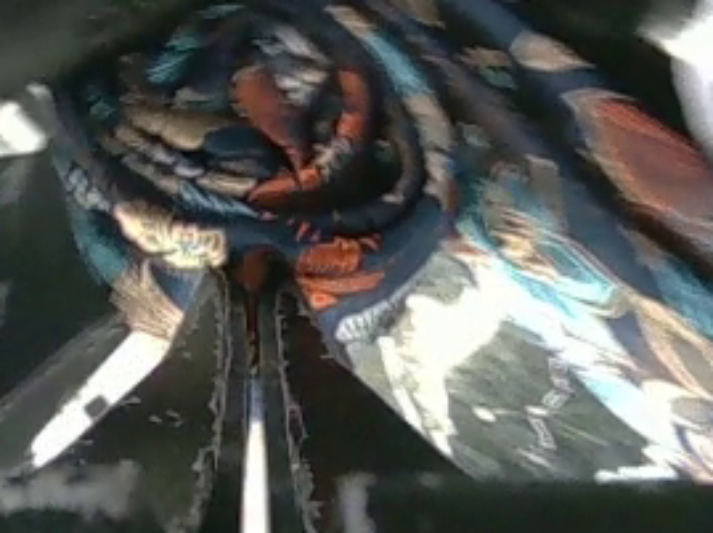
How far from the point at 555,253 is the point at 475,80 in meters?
0.02

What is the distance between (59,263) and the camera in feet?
0.58

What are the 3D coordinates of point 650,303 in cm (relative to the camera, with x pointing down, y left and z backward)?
(0.4, -3.5, -12.8)

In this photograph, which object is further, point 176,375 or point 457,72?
point 457,72

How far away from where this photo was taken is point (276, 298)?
13.3 centimetres

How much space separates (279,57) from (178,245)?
0.101ft

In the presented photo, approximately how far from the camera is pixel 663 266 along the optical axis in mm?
123

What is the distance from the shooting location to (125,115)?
0.15 meters

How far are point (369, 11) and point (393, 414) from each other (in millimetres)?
68

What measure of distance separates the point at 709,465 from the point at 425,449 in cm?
6.6

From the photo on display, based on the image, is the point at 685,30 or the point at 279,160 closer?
the point at 685,30

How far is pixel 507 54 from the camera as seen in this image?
0.13 metres

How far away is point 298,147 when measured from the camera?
14.5 cm

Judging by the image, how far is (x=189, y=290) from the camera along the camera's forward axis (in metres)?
0.15

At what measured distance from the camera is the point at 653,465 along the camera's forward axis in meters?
0.19

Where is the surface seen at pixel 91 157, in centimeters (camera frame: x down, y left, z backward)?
(-1.6, 3.9, -14.8)

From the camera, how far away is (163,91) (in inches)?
5.79

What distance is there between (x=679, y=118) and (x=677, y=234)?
14 millimetres

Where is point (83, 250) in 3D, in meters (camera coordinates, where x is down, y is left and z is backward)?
(-0.003, 0.045, -0.168)

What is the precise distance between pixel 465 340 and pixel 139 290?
3.15 inches
